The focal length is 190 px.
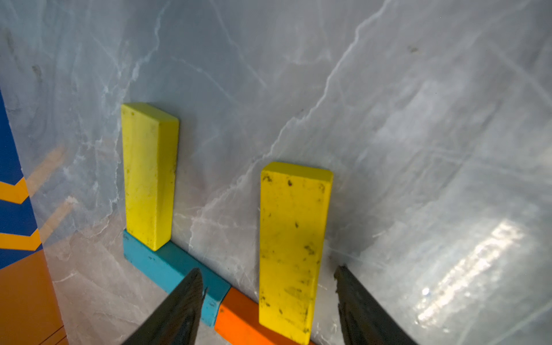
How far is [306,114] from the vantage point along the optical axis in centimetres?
8.5

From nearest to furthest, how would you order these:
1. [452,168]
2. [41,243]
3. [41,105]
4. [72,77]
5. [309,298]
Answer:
[452,168], [309,298], [72,77], [41,105], [41,243]

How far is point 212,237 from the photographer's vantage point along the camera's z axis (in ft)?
0.433

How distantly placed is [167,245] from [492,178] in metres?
0.181

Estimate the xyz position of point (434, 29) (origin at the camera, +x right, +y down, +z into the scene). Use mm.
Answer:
(53, -42, 62)

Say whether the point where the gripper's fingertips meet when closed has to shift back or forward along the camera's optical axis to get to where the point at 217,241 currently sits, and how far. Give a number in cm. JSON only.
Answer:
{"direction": "forward", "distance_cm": 3.6}

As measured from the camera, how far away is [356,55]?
7.2 centimetres

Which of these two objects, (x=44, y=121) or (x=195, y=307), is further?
(x=44, y=121)

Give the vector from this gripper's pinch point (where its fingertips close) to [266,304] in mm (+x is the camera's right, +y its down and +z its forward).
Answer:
(-2, 20, 12)

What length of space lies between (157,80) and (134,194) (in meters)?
0.069

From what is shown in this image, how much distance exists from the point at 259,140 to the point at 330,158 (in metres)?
0.035

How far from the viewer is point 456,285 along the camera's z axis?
81mm

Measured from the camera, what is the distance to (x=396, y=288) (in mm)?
91

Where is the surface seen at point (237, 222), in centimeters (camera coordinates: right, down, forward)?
(-2.0, 3.1, 11.9)

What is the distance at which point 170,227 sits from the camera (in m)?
0.143

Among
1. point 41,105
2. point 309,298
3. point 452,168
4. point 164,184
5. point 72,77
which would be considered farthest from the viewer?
point 41,105

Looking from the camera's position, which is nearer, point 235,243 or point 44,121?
point 235,243

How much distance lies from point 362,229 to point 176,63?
0.403 feet

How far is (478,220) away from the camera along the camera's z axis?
0.235 feet

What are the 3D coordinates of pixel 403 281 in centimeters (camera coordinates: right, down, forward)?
(6.2, 4.8, 8.9)

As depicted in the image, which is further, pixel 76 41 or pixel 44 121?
pixel 44 121

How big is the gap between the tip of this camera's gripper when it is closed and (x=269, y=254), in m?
0.011

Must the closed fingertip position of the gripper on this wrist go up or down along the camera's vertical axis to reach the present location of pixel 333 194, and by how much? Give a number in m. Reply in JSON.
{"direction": "up", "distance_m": 0.039}

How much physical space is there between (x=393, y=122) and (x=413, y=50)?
0.022 metres

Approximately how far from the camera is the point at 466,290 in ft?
0.262

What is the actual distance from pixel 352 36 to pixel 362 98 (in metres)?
0.021

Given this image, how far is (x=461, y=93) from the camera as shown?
6.4 centimetres
